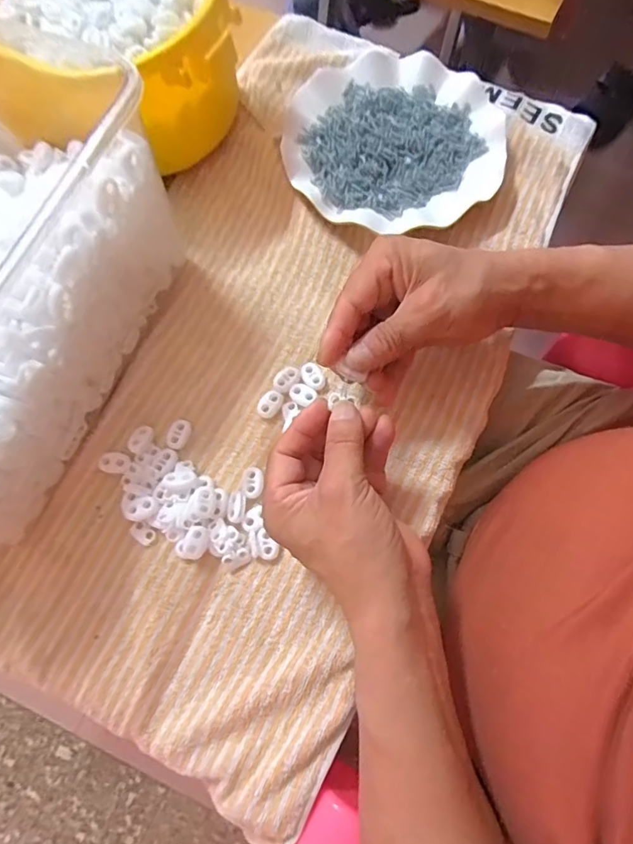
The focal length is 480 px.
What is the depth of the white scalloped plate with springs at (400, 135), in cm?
41.0
